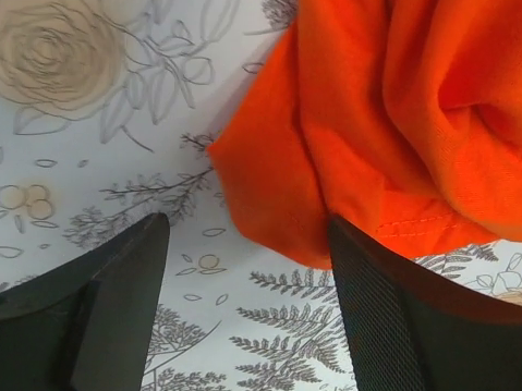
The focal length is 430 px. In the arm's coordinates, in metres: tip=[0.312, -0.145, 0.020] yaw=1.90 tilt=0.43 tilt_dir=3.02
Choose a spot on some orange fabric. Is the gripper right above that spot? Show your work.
Orange fabric: at (279, 202)
Spot straight below the gripper: (244, 223)
Offset right in the picture ≈ 0.011 m
Offset up in the picture ≈ 0.010 m
Picture right, in the arm's axes = (cos(yaw), sin(yaw)) = (cos(1.90), sin(1.90)) = (-0.323, 0.946)
Picture up, in the arm's axes = (-sin(yaw), cos(yaw)) = (-0.946, -0.323)
Move = offset right * picture right + offset up * picture up = 0.011 * (-0.323, 0.946) + 0.010 * (-0.946, -0.323) = (-0.013, 0.007) m
Target = tip + move = (0.312, -0.145) + (-0.013, 0.007) = (0.299, -0.138) m
Distance to move = sqrt((-0.013)^2 + 0.007^2) = 0.015 m
Lined up (within 0.02 m)? 0.015 < 0.02, so yes
